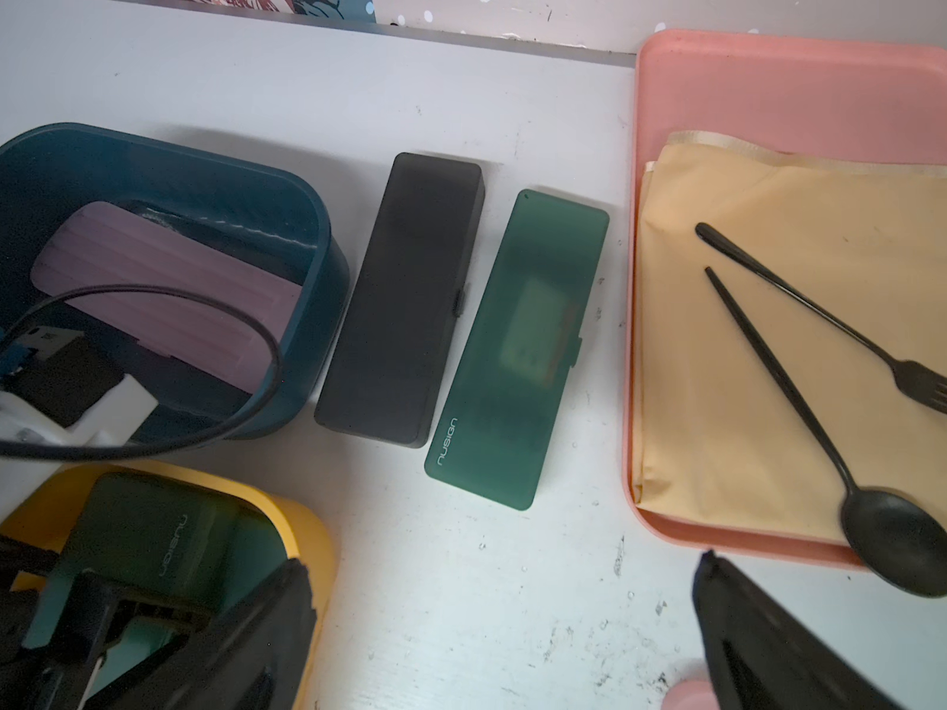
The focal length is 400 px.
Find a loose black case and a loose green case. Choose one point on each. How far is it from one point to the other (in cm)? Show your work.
Loose black case: pixel (406, 300), depth ~ 26.8 cm
Loose green case: pixel (516, 350), depth ~ 25.9 cm
Difference across the image ~ 8.0 cm
Depth difference = 26.8 - 25.9 = 0.9 cm
Distance = sqrt(difference across the image**2 + depth difference**2) = sqrt(8.0**2 + 0.9**2) = 8.1 cm
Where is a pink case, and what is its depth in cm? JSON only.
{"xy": [195, 262], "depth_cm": 28.1}
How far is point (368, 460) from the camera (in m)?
0.264
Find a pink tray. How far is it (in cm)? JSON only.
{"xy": [794, 81], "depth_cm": 33.6}
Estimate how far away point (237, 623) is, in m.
0.074
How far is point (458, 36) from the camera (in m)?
0.377
